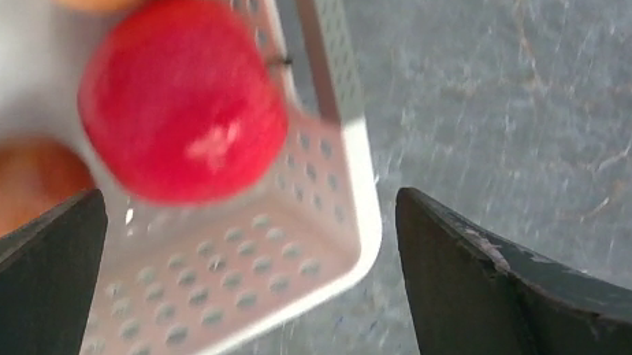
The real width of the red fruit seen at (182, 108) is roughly 66 millimetres.
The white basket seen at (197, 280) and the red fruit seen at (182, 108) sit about 96 millimetres from each other.
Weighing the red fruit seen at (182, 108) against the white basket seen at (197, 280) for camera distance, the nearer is the red fruit.
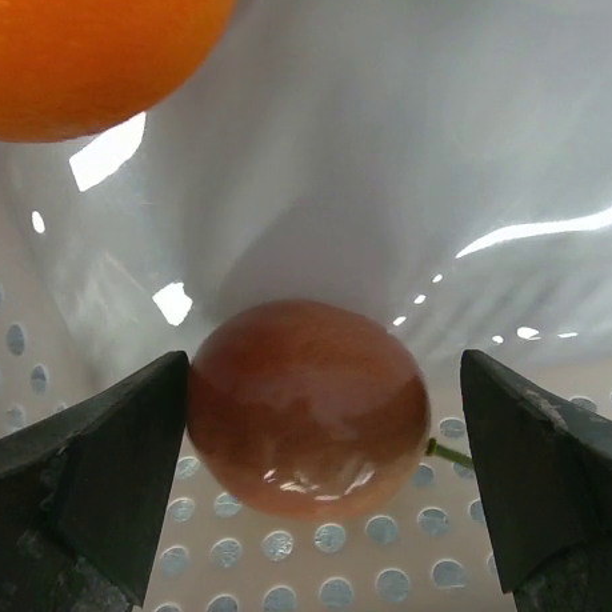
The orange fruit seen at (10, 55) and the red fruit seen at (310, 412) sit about 88 millimetres from each other.
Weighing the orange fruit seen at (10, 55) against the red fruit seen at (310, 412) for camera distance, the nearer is the orange fruit.
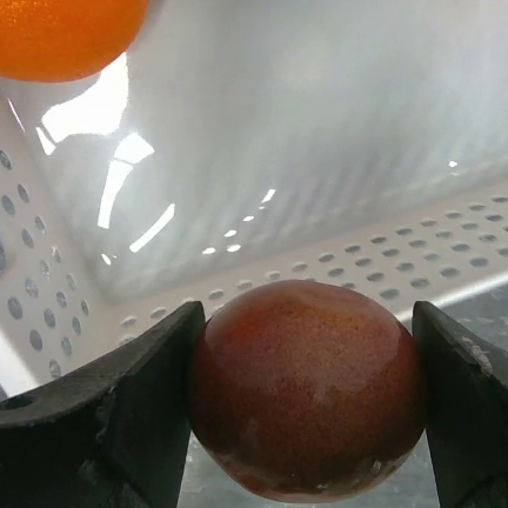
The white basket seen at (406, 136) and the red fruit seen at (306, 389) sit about 181 millimetres from each other.
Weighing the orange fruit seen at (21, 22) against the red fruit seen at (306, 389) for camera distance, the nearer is the red fruit.
